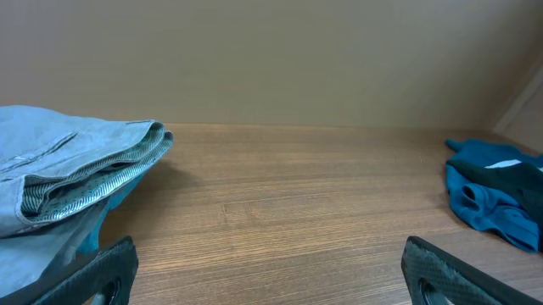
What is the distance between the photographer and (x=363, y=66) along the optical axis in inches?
25.48

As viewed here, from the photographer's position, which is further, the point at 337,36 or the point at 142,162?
the point at 337,36

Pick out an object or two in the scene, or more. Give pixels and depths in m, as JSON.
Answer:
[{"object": "plain wall", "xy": [271, 58], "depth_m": 0.576}]

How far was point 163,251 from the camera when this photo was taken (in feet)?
0.988

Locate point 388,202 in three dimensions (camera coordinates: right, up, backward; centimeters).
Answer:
(19.1, -8.2, -45.3)

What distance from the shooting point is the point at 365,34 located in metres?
0.604

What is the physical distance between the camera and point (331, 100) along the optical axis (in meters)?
0.672

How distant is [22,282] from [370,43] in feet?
2.217

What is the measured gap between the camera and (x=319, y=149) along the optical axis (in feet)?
1.917

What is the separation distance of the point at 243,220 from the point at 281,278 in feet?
0.312

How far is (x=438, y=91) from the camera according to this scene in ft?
2.472

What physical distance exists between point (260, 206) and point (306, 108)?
34.1 centimetres

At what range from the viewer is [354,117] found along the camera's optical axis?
2.363 ft

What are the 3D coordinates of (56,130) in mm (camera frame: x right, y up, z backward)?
(-283, 31, -357)

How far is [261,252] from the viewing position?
0.322 m

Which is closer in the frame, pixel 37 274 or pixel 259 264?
pixel 37 274

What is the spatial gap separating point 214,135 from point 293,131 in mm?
188

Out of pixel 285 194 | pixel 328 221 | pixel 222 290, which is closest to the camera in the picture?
pixel 222 290
